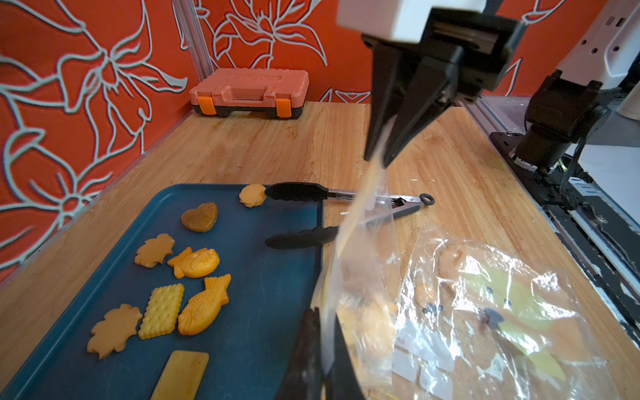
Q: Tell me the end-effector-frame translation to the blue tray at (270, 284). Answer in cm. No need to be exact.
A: 6 to the left, 12 down, 13 forward
